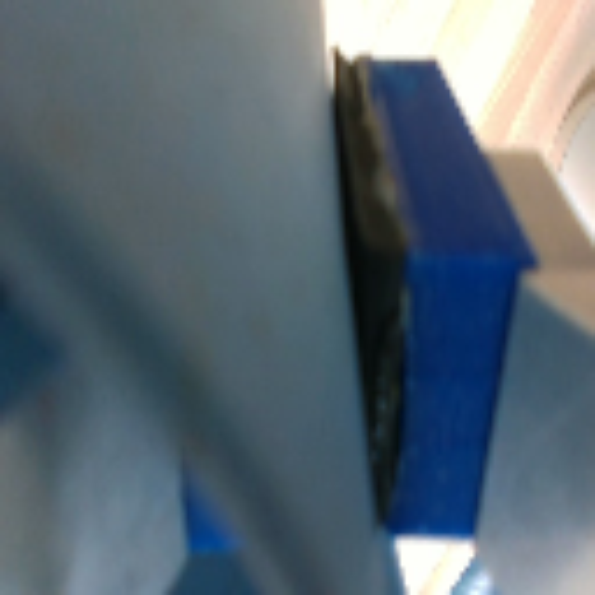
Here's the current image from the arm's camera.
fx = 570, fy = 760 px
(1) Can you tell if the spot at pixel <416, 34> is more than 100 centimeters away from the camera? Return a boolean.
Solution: false
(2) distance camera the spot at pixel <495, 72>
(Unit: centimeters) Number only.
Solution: 52.5
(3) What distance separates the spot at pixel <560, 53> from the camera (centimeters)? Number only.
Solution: 52.4
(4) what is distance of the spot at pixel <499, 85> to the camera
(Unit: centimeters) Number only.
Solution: 53.1
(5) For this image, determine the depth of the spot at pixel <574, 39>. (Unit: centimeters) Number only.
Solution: 51.9
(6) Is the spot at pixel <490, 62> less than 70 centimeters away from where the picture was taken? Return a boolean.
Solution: true
